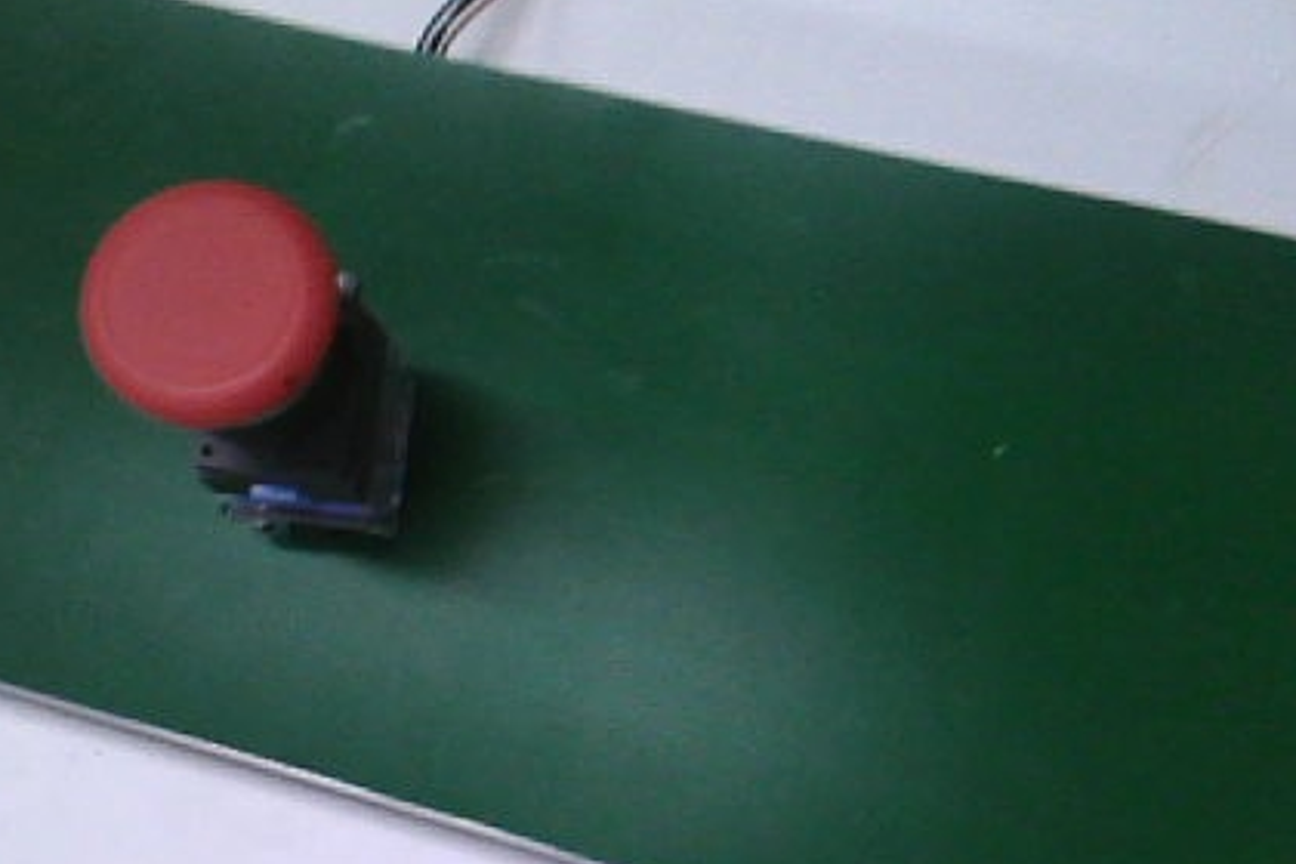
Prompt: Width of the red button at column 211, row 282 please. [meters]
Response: 0.036 m

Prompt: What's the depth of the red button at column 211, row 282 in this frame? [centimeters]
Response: The camera is 21.2 cm from the red button at column 211, row 282.

